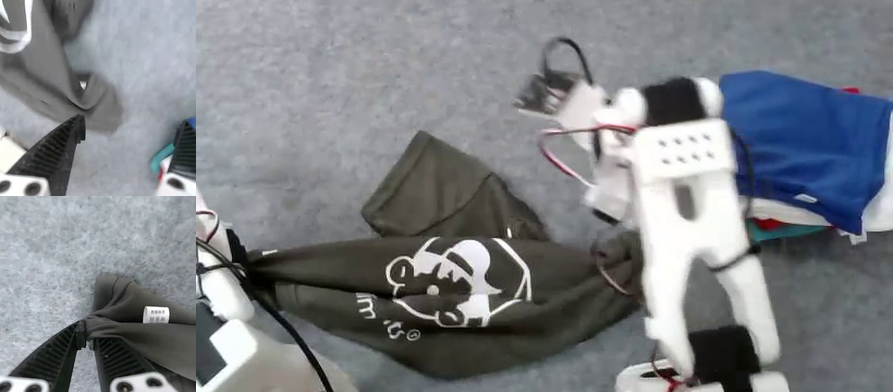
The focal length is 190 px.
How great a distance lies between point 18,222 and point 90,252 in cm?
4.1

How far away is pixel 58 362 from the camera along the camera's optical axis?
8.8cm

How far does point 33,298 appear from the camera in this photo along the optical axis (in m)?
0.116

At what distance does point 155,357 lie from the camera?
0.116 meters

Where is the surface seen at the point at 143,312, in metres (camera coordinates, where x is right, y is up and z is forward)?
(0.027, -0.011, 0.114)

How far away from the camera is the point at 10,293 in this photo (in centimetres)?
11.5

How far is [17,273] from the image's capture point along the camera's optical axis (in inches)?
4.30

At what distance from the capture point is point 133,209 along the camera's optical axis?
0.317ft

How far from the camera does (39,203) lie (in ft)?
0.308

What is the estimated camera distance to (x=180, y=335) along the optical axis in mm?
116

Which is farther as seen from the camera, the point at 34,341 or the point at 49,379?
the point at 34,341

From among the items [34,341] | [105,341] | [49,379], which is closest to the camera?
[49,379]

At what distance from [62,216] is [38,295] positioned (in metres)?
0.049

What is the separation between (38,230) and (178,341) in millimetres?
104

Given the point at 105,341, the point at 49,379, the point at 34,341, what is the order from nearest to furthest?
1. the point at 49,379
2. the point at 105,341
3. the point at 34,341

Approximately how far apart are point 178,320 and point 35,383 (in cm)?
8.8

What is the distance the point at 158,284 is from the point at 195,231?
0.114 ft

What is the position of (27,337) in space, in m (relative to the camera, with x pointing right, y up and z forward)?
(-0.049, -0.030, 0.129)

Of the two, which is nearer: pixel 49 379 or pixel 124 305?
pixel 49 379

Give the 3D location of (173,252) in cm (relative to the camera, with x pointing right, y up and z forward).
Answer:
(4.2, 2.4, 10.7)

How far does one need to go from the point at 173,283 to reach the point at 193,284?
13 millimetres

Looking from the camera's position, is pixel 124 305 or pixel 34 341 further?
pixel 34 341

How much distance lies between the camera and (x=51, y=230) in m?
0.099
